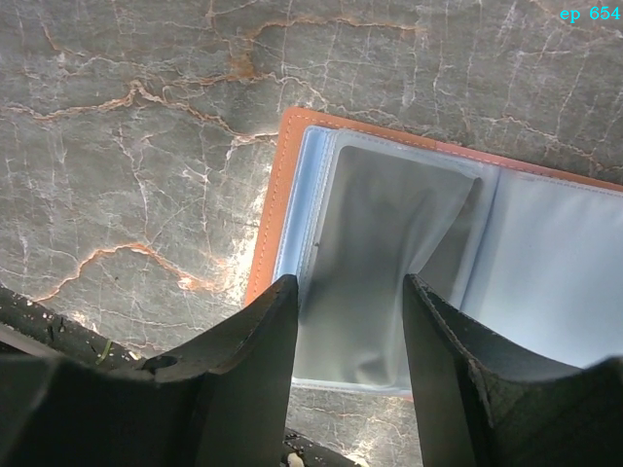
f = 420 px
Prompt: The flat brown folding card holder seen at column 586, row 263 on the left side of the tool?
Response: No.

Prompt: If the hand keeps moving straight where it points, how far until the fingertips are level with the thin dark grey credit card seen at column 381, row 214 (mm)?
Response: 24 mm.

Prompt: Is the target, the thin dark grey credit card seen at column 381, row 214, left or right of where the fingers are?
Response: Right.

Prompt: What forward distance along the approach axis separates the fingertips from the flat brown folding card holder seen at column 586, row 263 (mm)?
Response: 8 mm.

